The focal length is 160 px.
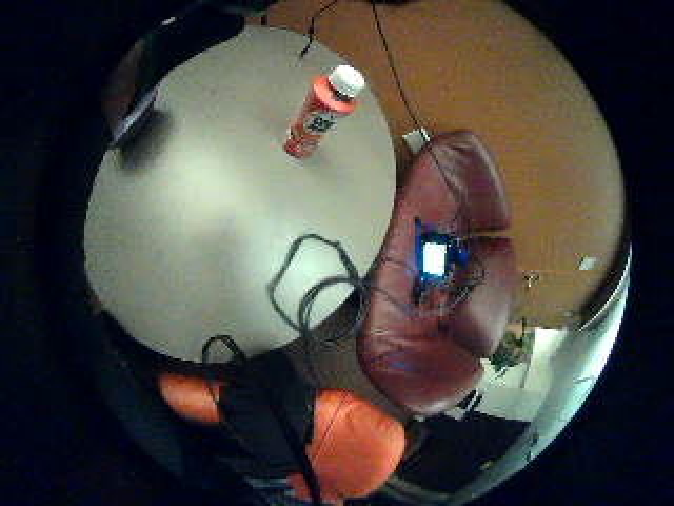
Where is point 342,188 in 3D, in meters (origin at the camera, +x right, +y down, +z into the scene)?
(0.001, -0.125, 0.349)

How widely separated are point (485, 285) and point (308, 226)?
2.776ft

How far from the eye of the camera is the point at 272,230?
0.875 ft

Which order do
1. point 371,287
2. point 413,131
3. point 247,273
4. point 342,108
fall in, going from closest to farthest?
point 342,108 < point 247,273 < point 371,287 < point 413,131

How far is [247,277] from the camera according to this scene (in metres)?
0.241

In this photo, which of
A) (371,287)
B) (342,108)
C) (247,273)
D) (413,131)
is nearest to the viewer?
(342,108)

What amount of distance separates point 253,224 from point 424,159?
58.4 cm

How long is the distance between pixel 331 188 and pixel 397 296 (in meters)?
0.318

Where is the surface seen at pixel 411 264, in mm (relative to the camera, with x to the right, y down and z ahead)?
(206, 62, 445)

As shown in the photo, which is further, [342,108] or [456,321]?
[456,321]

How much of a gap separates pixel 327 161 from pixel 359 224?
0.163 m

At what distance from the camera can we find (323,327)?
92.2 centimetres

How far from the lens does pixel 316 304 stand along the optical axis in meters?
0.317

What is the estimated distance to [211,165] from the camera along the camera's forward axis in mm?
203

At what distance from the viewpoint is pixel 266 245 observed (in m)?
0.261

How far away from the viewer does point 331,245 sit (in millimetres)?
325

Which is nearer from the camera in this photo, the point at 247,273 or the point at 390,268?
the point at 247,273

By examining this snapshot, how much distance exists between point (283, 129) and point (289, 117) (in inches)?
1.68

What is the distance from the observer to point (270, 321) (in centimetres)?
26.2

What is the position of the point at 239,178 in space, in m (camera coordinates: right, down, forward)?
(-0.178, -0.113, 0.232)

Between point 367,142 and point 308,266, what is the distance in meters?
0.372

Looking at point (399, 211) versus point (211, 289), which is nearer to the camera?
point (211, 289)

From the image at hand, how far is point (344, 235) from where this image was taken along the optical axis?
1.147ft
